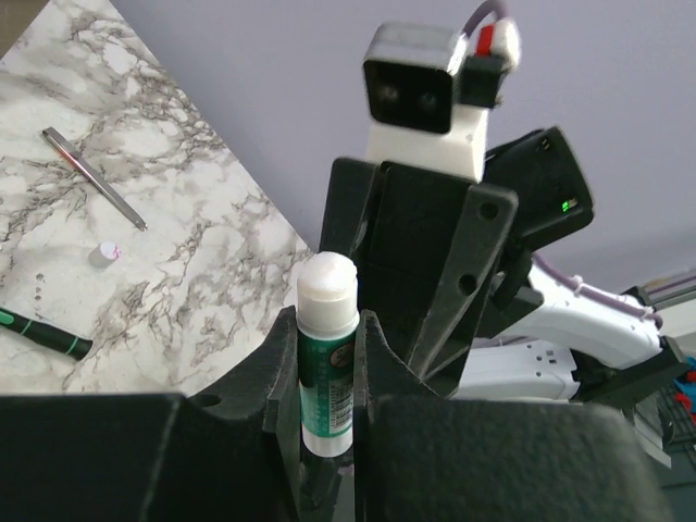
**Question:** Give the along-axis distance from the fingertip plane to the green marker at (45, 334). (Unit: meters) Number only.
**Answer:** 0.092

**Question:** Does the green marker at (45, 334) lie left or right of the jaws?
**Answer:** left

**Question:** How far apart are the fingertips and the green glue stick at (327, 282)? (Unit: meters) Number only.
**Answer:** 0.037

